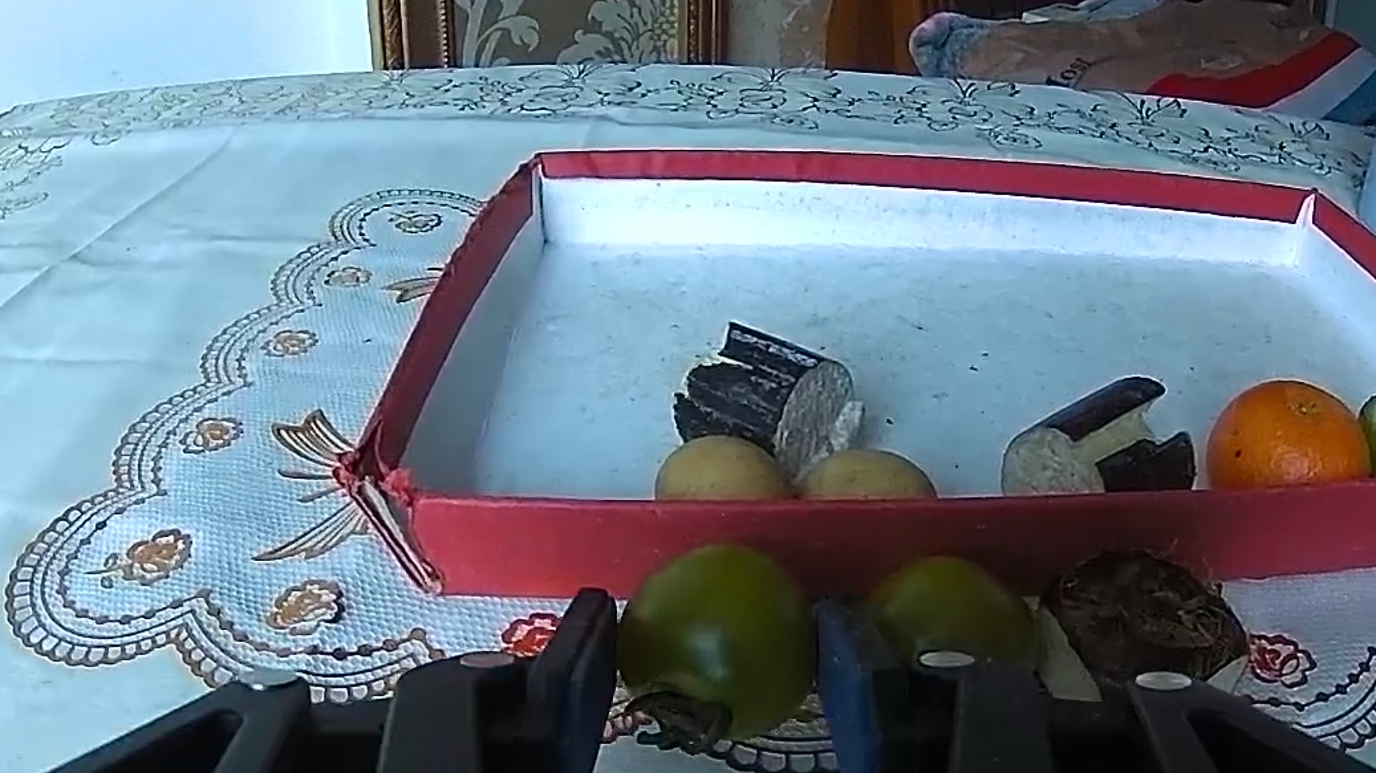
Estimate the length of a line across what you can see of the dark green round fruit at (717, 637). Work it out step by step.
Real size ≈ 3.1 cm
Endpoints: (717, 545), (717, 740)
Size in the image = 740 − 545 = 195 px
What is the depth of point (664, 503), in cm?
18.4
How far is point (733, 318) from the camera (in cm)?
31.2
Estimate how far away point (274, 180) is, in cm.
42.4
